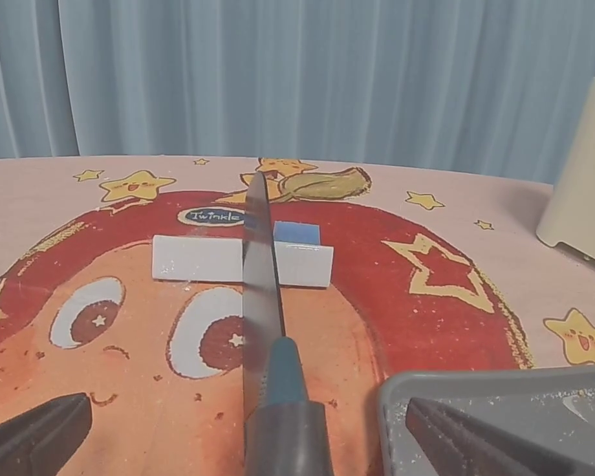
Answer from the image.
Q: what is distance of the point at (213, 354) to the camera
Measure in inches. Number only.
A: 7
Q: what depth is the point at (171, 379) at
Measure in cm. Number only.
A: 15
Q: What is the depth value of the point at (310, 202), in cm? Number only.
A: 33
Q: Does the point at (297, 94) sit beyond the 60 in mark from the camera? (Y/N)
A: N
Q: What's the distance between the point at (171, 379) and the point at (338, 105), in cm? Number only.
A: 85
